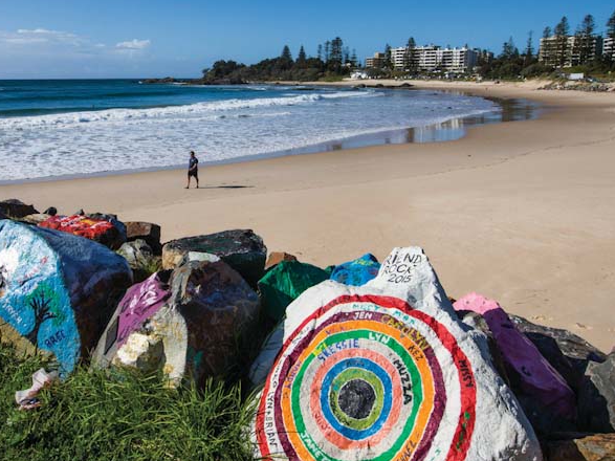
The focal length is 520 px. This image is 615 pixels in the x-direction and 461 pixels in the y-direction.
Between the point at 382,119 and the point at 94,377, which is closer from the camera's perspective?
the point at 94,377

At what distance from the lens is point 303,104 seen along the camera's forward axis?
1952 inches

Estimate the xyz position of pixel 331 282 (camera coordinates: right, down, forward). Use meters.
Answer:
(0.15, 0.32, 3.23)

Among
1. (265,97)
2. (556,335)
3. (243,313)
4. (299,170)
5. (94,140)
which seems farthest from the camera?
(265,97)

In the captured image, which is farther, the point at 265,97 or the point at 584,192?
the point at 265,97

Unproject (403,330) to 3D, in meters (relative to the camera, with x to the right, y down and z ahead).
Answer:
(0.51, 0.53, 2.79)

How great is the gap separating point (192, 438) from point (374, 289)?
4.10ft

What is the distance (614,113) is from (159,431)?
37.1 metres

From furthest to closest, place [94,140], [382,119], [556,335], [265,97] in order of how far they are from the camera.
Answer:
[265,97]
[382,119]
[94,140]
[556,335]

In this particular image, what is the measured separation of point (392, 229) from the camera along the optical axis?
30.2ft

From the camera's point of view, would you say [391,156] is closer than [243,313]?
No

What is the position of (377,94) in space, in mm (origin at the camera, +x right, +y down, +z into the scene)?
(9391, -18154, 69660)

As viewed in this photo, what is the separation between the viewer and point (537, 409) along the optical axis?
3.04 m

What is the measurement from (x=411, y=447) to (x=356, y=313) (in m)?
0.74

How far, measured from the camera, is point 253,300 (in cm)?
350

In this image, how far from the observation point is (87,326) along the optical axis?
352 centimetres

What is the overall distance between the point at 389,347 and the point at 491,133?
23.5 metres

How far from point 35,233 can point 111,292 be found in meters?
0.67

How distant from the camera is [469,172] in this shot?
14574 mm

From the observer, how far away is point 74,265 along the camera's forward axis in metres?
3.61

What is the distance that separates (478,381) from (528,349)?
3.18 feet

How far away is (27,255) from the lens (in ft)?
11.8

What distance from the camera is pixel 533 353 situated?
10.9 feet
